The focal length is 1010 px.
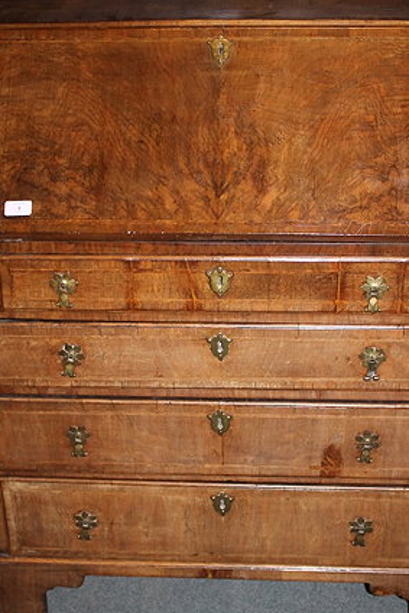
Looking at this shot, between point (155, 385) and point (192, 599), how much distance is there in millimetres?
795

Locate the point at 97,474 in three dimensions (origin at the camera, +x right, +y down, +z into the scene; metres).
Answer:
(-0.28, 0.44, 2.62)

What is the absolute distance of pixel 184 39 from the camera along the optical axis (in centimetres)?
238

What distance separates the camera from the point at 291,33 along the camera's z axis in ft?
7.76

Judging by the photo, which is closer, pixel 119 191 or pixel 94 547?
pixel 119 191

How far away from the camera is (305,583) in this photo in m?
2.96

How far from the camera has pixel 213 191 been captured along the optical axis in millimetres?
2287

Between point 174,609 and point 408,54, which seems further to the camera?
point 174,609

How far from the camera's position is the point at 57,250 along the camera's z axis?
2.31 metres

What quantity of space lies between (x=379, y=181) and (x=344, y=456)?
2.35 feet

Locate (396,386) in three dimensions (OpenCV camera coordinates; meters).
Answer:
(0.47, 0.19, 2.43)

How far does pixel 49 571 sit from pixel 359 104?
149cm

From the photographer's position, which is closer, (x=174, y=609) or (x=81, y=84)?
(x=81, y=84)

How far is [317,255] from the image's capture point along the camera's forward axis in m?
2.27

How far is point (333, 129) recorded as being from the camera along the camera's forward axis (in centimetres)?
230

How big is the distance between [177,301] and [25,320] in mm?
372

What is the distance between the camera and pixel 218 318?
237 centimetres

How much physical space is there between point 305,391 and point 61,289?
64 centimetres

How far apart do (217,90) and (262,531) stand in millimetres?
1152

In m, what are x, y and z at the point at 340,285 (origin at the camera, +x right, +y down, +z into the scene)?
(0.31, -0.05, 2.31)

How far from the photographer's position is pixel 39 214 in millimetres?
2297
